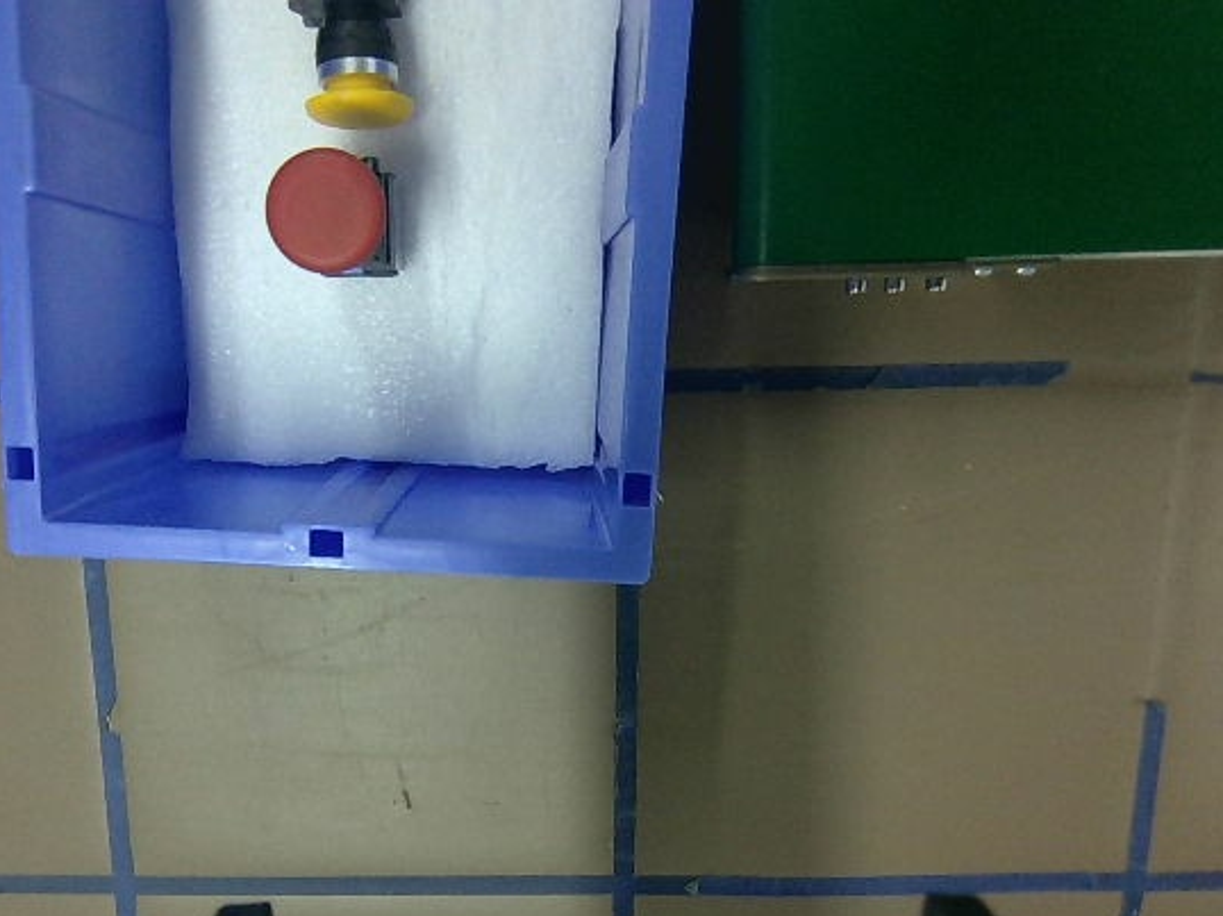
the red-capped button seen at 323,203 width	3.7 cm
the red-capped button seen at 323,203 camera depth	33.3 cm
